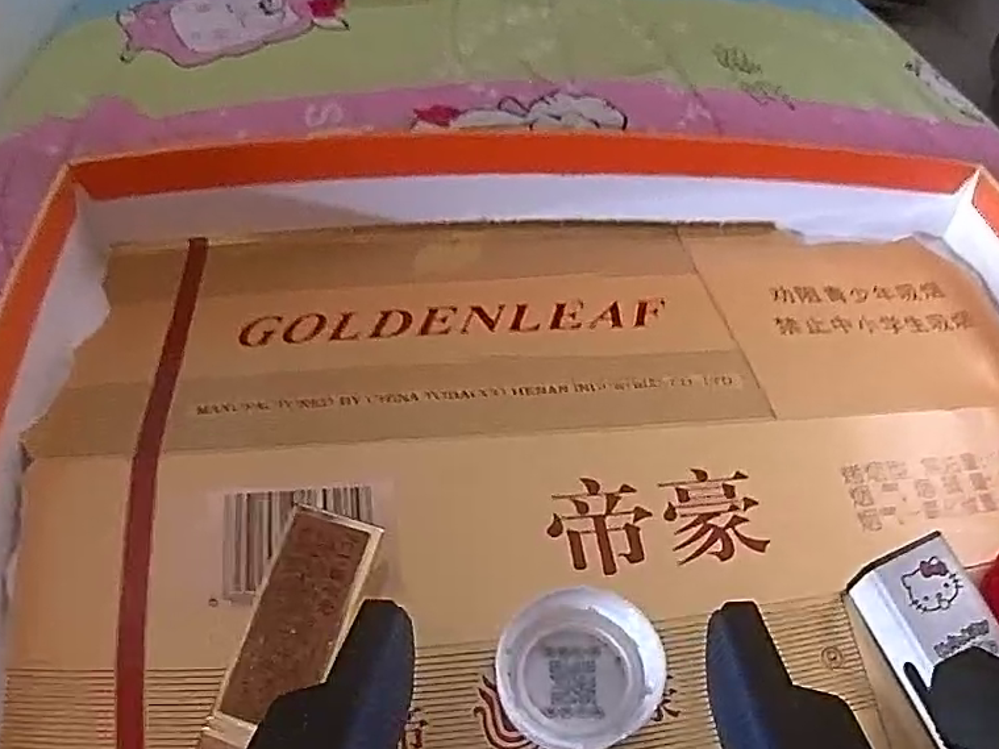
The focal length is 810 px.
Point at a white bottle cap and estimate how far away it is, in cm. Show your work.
Position in the image: (577, 664)
Edge pixels: (520, 611), (638, 728)
Size in the image = √((638 - 520)² + (728 - 611)²) = 166 px
Real size ≈ 3.0 cm
Distance = focal length · real size / size in the image = 810 · 3.0 / 166 = 14.6 cm
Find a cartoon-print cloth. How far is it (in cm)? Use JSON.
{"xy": [431, 11], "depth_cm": 35.7}
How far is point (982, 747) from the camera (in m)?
0.126
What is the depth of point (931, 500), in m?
0.189
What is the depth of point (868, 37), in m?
0.426
